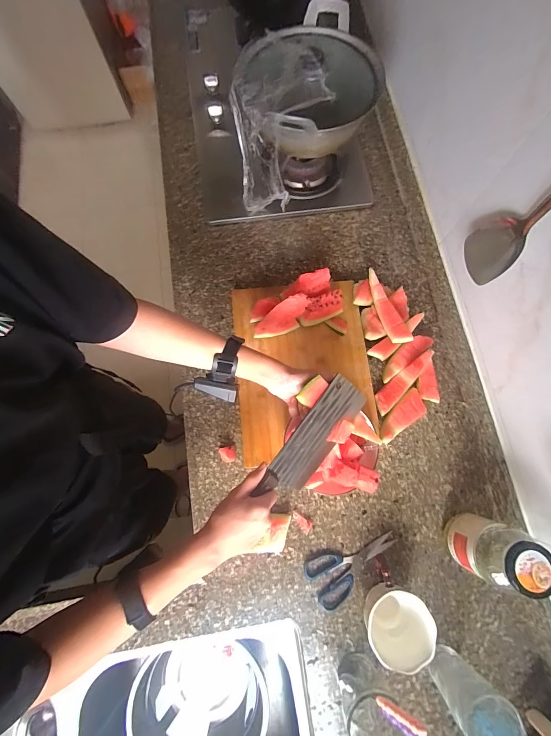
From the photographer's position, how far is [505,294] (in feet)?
1.72

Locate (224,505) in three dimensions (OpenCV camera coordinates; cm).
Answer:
(-7.2, 19.6, 43.1)

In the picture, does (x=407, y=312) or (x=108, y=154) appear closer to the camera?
(x=407, y=312)

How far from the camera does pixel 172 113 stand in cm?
80.9

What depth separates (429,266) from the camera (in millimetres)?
691

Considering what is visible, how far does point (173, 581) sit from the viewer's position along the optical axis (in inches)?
15.21

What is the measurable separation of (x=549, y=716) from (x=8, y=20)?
8.730 ft

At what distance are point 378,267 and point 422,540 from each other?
1.912 feet

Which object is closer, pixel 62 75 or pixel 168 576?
pixel 168 576

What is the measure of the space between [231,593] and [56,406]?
1.515 ft

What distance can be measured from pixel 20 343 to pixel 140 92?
6.831 ft

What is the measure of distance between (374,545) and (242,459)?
0.30 m

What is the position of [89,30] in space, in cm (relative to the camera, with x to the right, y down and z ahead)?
(-81.2, -147.2, 137.6)

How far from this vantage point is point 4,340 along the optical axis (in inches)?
9.98

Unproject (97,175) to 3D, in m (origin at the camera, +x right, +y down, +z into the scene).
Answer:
(-0.961, -1.033, 1.681)

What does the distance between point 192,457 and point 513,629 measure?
663 mm

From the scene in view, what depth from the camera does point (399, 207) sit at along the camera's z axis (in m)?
0.76

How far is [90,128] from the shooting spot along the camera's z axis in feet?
5.75

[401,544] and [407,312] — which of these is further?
[407,312]

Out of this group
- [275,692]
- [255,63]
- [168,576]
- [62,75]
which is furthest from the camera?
[62,75]

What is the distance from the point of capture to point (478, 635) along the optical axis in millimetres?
535

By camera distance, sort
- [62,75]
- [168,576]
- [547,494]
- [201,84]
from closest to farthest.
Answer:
1. [168,576]
2. [547,494]
3. [201,84]
4. [62,75]

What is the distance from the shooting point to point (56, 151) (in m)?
1.66
